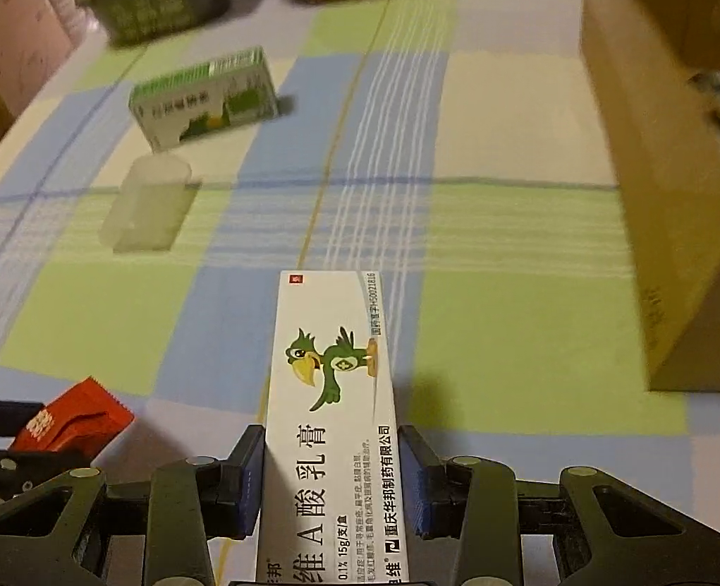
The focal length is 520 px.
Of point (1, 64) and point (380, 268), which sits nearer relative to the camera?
point (380, 268)

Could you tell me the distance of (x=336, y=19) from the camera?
1.685ft

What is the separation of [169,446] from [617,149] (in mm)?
335

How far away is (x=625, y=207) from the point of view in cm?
30.5

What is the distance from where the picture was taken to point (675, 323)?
0.681ft

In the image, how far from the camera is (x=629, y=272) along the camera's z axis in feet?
0.939

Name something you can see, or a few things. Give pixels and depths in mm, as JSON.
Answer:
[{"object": "long white ointment box", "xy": [333, 423], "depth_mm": 140}, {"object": "open cardboard box", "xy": [706, 218], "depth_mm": 172}]

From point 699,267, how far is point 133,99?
1.325 ft

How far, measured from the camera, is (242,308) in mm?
313

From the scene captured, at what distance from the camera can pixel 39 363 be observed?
31.0cm

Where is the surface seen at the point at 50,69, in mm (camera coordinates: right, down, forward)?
(-840, -625, 1174)

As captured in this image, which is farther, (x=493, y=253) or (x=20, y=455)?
(x=493, y=253)

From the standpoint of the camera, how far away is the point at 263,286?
1.048ft

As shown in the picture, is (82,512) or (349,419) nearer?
(82,512)

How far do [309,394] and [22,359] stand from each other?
0.920ft

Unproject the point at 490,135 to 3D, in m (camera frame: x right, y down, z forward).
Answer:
(0.097, -0.117, 0.372)

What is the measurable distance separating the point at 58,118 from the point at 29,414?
1.412ft

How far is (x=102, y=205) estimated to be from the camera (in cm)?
39.7
